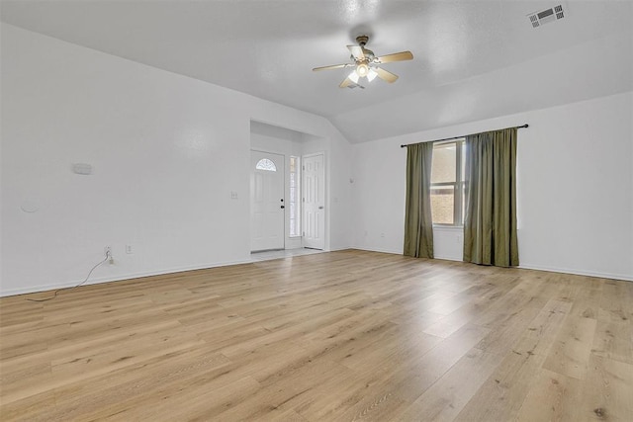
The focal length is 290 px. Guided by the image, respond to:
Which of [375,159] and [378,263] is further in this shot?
[375,159]

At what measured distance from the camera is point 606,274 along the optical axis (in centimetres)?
404

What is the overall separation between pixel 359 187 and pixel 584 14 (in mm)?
4656

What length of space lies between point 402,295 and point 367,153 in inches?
171

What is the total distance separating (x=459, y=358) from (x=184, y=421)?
5.12 feet

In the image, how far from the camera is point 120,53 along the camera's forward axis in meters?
3.71

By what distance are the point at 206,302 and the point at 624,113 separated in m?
5.79

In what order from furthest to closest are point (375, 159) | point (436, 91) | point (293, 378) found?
point (375, 159) > point (436, 91) > point (293, 378)

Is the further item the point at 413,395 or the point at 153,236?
the point at 153,236

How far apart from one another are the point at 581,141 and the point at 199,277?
5.75 meters

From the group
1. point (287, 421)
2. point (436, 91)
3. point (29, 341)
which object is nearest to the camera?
point (287, 421)

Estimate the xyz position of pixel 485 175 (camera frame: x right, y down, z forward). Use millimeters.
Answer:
(2871, -606, 4988)

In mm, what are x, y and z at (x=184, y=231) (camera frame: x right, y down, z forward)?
(-1968, 310, 4367)

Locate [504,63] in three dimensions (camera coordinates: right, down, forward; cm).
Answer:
(250, -196, 389)

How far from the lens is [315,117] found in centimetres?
619

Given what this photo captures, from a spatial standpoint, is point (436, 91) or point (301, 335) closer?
point (301, 335)

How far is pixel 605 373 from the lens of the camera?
167 centimetres

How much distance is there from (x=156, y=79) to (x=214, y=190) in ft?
5.66

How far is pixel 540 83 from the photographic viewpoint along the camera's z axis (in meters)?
4.14

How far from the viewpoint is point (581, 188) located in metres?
4.23

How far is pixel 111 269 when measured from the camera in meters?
3.73

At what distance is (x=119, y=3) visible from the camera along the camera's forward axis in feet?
9.20

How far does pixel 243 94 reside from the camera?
4.98 metres
